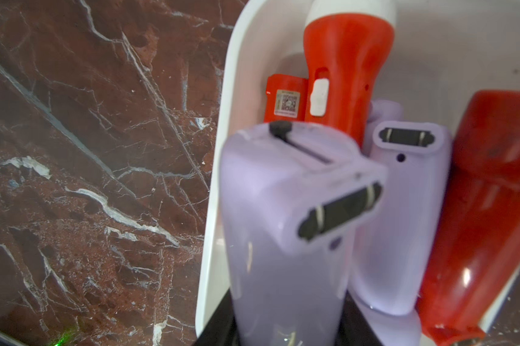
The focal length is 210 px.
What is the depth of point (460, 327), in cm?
10.2
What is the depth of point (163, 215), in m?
0.20
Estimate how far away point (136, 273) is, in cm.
21.8
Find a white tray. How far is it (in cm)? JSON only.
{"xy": [481, 35], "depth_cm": 10.1}
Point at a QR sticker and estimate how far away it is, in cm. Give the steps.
Position in the image: (287, 97)
Edge pixels: (275, 101), (298, 105)
Span in the image = √((298 - 275)² + (105 - 101)²) = 23 px
Actual span ≈ 1.5 cm
Distance from the camera = focal length · actual span / span in the image = 210 · 1.5 / 23 = 13.7 cm
